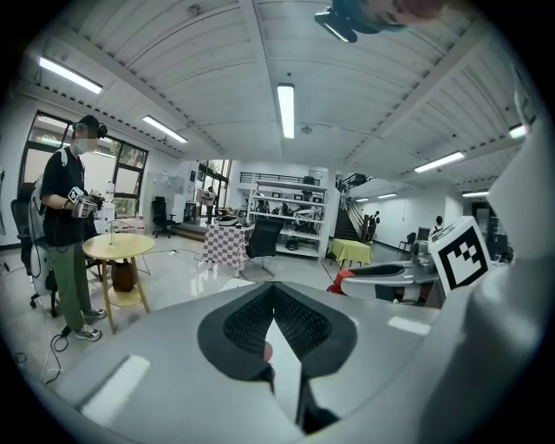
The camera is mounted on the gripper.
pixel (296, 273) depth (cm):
238
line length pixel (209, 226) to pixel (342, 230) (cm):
521
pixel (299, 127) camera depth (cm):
232
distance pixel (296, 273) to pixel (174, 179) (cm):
476
